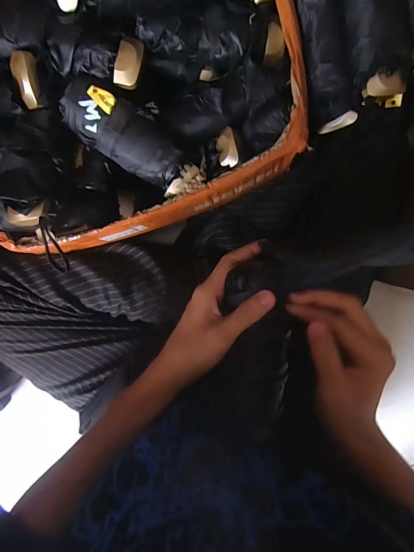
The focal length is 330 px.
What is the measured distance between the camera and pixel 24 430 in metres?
1.483

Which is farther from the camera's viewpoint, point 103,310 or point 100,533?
point 103,310

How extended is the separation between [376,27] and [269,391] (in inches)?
14.73

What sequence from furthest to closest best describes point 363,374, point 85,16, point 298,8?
point 298,8, point 85,16, point 363,374

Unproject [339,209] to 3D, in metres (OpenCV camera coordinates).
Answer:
(0.176, -0.088, 0.437)

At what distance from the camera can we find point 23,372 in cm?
47.6

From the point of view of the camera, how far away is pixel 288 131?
368 millimetres

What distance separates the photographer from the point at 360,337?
10.27 inches

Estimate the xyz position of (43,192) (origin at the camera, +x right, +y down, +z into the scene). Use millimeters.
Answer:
(-175, -90, 355)

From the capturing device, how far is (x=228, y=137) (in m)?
0.384

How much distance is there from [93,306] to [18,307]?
9.7 cm

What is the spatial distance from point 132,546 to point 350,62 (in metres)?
0.464

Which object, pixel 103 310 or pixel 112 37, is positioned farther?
pixel 103 310

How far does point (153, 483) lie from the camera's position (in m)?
0.254

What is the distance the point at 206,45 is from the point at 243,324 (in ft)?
1.008

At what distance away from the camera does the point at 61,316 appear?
18.38 inches

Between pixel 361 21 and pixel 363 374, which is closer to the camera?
pixel 363 374

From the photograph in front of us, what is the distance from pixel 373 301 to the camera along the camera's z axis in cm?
56.3

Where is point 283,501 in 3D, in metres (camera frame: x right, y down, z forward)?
(0.053, 0.157, 0.230)

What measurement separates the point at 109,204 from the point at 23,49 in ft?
0.571

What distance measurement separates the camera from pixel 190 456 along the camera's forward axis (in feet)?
0.859

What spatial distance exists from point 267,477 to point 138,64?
40.7 cm

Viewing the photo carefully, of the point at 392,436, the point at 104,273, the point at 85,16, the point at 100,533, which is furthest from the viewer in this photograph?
the point at 392,436
